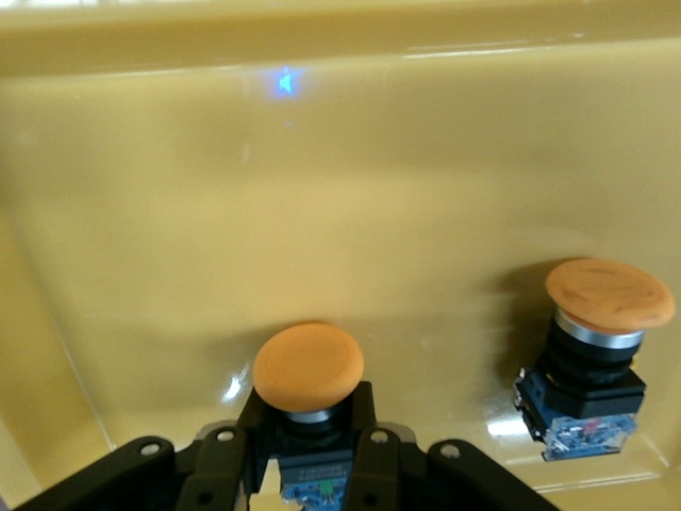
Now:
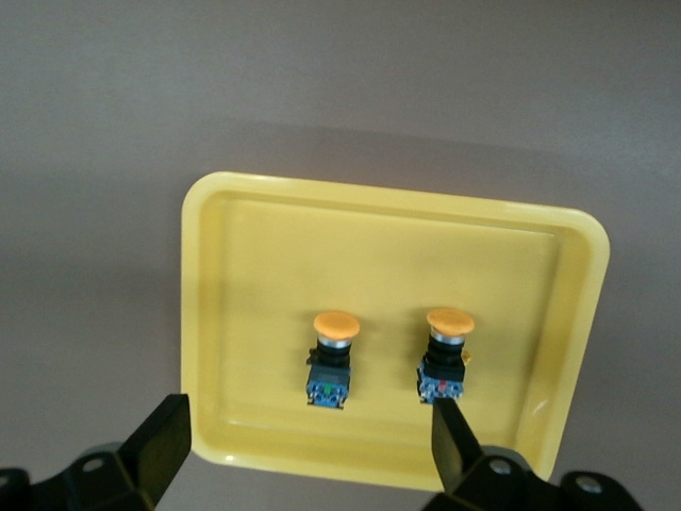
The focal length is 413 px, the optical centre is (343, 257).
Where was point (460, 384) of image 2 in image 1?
[630, 417]
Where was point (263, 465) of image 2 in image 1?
out of view
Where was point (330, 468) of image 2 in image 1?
out of view
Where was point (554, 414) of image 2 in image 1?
out of view
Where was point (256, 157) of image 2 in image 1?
out of view
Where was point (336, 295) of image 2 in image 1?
[330, 279]
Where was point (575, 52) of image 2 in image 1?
out of view
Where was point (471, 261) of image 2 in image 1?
[638, 140]
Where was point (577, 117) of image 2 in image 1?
out of view
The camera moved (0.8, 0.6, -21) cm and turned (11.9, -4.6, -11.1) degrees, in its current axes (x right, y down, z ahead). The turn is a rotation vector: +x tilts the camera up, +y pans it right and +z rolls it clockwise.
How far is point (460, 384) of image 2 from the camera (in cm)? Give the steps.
Same point in image 1: (630, 417)
Lens distortion: small
With the camera's turn undone = (630, 417) rotated by (-11.9, 4.6, 11.1) degrees = (672, 611)
Parallax in y = 611 - 384 = 227 px
Pixels from centre = 611 - 257 = 354 px
Depth = (focal length * move down - pixels from centre * move ahead) / parallax = (413 * 0.6 - 354 * (-21)) / 227 = (247.8 - (-7434)) / 227 = 7681.8 / 227 = 33.8 cm
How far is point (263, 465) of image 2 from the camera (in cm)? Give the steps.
Same point in image 1: out of view, so can't triangulate
Estimated depth: about 37.2 cm
